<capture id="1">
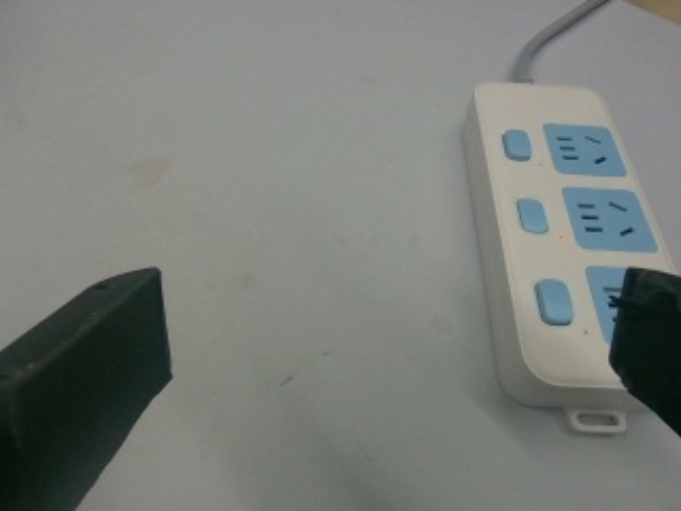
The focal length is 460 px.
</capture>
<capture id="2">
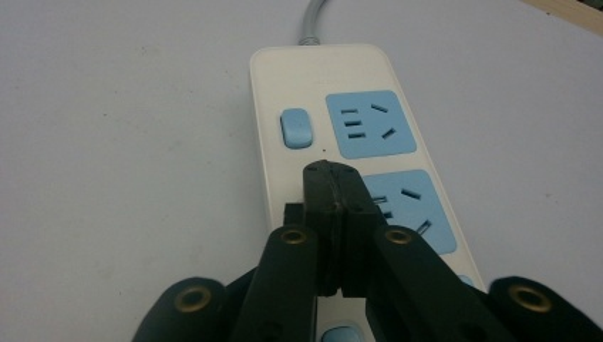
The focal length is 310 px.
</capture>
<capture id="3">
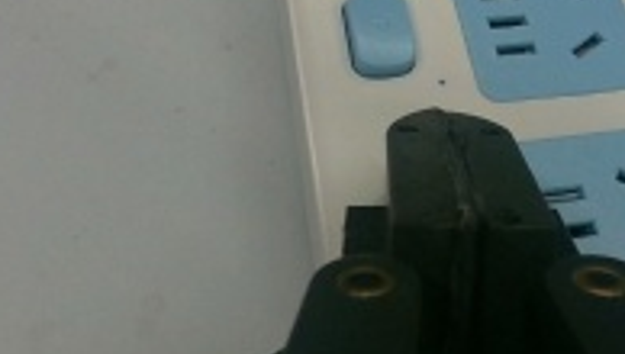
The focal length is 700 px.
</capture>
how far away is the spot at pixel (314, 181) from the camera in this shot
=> 0.114 m.
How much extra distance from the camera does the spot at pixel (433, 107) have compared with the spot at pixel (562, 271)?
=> 0.050 m.
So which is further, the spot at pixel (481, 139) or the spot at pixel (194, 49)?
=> The spot at pixel (194, 49).
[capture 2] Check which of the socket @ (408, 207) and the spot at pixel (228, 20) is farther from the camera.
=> The spot at pixel (228, 20).
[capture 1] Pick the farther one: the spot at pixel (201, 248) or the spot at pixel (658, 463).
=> The spot at pixel (201, 248).
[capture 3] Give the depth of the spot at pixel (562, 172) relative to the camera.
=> 0.115 m.
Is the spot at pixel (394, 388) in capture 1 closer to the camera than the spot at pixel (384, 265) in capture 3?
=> No.
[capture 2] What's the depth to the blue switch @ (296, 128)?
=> 0.126 m.
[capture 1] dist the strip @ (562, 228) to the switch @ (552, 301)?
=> 0.038 m.
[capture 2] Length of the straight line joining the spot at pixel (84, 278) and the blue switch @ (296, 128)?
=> 0.101 m.
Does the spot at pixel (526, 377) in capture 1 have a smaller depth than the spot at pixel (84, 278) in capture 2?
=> No.
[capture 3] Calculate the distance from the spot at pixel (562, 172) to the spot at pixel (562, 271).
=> 0.050 m.
